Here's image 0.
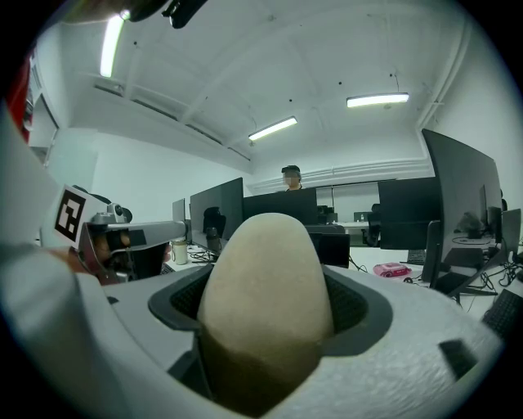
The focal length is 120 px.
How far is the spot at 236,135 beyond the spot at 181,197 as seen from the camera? About 75cm further away.
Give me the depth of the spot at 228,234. Approximately 53cm.
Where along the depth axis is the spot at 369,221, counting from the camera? It's about 186cm away.
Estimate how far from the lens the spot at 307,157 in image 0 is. About 332cm from the camera.
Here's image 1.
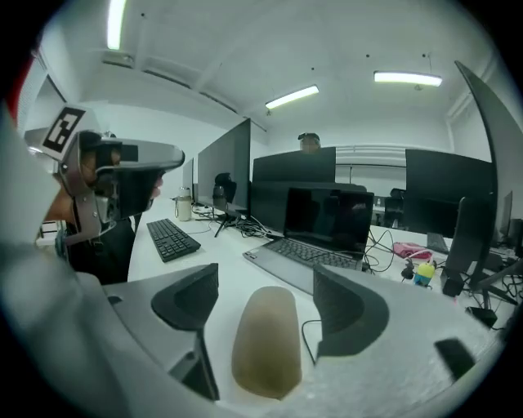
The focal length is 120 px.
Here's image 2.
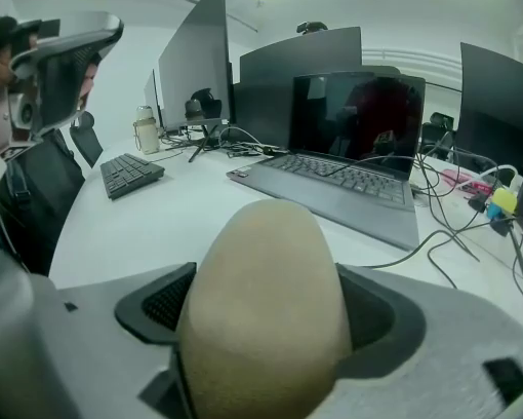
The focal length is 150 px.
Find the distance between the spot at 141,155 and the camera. Its depth is about 54cm.
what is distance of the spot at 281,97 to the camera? Approximately 40cm.
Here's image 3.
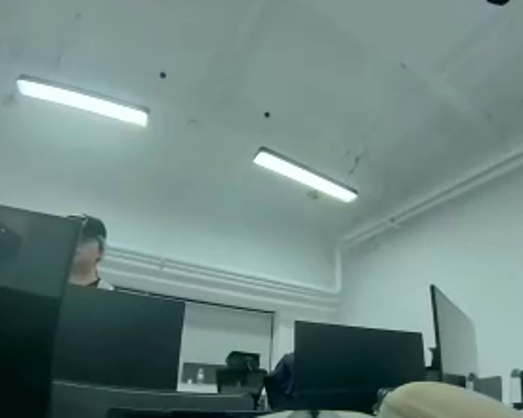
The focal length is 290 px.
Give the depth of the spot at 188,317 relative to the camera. Around 340cm.
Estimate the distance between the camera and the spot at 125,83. The spot at 125,83 sits about 273cm away.
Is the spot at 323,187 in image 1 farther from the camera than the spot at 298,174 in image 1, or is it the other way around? It would be the spot at 298,174 in image 1.
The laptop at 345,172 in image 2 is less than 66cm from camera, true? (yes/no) yes
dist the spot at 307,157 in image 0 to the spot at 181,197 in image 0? That's roughly 344cm.
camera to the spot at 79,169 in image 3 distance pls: Maybe 337cm.
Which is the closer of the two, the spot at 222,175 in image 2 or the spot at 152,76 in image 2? The spot at 222,175 in image 2 sits closer.
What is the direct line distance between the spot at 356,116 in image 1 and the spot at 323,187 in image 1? About 343cm.
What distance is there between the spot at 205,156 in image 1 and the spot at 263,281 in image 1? Roughly 75cm.
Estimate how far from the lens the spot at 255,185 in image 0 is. 407cm, roughly.
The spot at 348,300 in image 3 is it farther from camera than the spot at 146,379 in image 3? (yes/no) yes
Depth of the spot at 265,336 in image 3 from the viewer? Somewhere near 365cm.
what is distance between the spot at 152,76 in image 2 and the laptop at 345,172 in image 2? Just about 113cm.
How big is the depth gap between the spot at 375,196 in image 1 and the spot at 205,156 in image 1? My estimate is 146cm.
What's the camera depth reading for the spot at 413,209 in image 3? Its depth is about 298cm.
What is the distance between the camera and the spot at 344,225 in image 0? 245cm or so.
